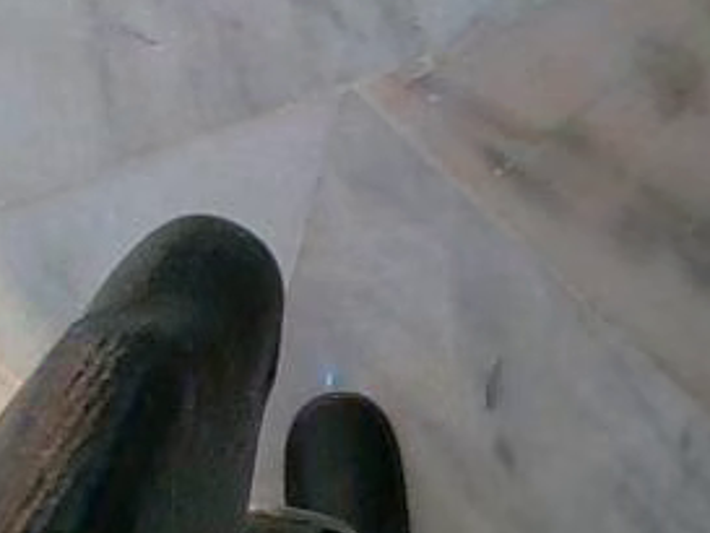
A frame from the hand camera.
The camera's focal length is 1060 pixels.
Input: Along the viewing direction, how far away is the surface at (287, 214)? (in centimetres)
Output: 64.5
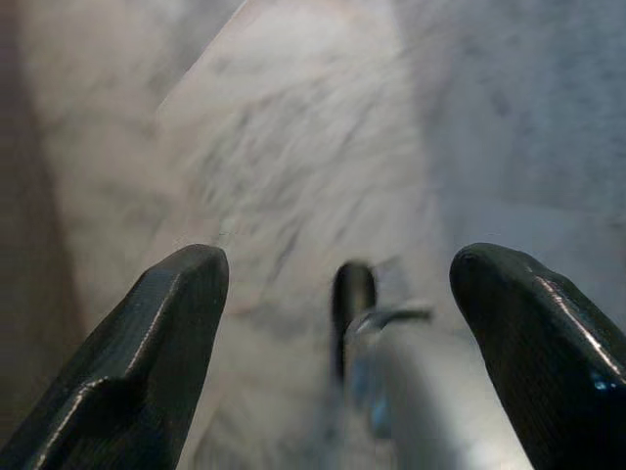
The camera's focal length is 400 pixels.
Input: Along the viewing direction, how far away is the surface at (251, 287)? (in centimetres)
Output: 63.0
